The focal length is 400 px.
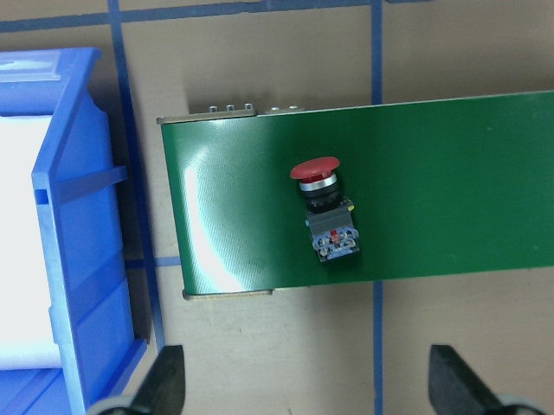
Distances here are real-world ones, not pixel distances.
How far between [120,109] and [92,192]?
0.104 m

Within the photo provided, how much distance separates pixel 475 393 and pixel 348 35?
0.336 meters

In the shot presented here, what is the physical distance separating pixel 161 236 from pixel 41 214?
0.154m

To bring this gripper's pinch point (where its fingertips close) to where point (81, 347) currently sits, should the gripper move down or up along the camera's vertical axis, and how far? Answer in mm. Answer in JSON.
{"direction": "down", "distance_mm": 53}

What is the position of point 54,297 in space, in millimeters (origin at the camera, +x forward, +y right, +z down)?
(282, -158, 63)

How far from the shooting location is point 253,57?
1.233 ft

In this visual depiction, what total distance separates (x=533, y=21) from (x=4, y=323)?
58.9 cm

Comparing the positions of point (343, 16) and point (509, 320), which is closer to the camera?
point (343, 16)

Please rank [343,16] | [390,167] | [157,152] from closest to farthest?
[390,167] < [343,16] < [157,152]

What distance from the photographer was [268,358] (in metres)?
0.447

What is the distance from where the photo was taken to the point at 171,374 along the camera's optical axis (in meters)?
0.128

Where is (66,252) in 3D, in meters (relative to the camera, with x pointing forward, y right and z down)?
(0.297, -0.157, 0.032)

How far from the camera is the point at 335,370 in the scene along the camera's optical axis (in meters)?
0.450

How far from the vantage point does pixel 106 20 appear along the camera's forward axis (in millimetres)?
369

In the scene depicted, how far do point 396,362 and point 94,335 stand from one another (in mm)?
312

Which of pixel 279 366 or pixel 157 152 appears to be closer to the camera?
pixel 157 152

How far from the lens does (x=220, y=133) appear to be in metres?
0.323

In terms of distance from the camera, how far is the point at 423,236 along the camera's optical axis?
34.1 cm

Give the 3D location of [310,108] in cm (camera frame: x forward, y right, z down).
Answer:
(38.6, 3.0, -9.7)

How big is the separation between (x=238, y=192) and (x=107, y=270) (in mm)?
149

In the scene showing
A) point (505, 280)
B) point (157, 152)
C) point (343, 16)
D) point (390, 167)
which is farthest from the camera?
point (505, 280)

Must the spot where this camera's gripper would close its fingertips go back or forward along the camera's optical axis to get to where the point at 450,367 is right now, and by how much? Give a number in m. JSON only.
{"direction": "back", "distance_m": 0.033}

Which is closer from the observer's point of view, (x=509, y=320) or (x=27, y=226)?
(x=27, y=226)

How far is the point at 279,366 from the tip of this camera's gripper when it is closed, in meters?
0.313

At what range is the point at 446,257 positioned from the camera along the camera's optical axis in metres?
0.344

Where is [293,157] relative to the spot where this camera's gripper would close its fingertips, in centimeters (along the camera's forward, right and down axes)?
(16.7, -0.1, -9.9)

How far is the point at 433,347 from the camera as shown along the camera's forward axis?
143mm
